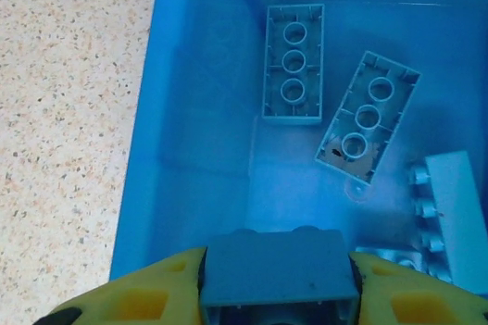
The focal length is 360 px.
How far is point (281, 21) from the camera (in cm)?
20.0
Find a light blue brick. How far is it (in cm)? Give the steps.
Position in the image: (278, 268)
Opposite edges: (200, 294), (359, 293)
Span in pixels = √((359 - 200)² + (294 - 293)²) = 159 px
Actual span ≈ 3.1 cm
Depth = focal length × actual span / span in pixels = 360 × 3.1 / 159 = 7.0 cm
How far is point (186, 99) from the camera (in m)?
0.12
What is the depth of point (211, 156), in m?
0.15
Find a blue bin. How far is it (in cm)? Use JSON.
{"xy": [179, 103], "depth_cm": 11.8}
